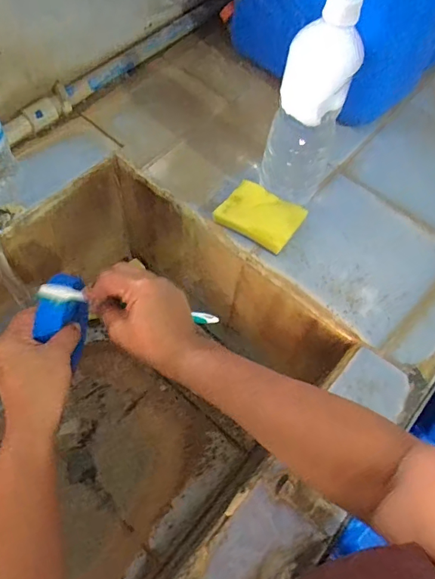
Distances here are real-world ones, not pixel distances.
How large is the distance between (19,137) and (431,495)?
24.73 inches

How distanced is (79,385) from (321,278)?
17.83 inches

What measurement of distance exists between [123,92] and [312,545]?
0.656 metres

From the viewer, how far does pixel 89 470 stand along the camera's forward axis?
70.9 cm

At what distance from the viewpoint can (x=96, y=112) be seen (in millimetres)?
675

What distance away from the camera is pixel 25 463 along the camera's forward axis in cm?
33.4

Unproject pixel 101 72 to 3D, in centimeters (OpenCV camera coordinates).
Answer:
(-18.0, -33.5, 68.2)

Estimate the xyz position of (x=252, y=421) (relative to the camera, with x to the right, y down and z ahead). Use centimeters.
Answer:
(2.9, 11.1, 37.9)

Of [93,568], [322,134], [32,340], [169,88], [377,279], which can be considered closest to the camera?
[32,340]

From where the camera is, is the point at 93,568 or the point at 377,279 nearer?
the point at 377,279

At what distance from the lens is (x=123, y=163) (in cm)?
63.5

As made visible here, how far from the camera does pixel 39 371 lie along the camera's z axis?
38.3cm

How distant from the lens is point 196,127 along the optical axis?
674 millimetres

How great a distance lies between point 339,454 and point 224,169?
1.388ft

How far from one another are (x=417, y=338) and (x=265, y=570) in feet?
0.994

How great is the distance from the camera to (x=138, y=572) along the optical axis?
0.644 metres

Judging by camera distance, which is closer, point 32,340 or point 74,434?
point 32,340

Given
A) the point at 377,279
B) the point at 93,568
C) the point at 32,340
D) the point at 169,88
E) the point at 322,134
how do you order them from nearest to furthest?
the point at 32,340, the point at 322,134, the point at 377,279, the point at 93,568, the point at 169,88

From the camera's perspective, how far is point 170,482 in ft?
2.337

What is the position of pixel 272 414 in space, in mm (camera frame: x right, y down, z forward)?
(45, 103, 371)

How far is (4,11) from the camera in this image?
0.530m

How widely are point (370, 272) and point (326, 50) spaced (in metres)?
0.271

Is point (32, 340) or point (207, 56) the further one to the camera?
point (207, 56)
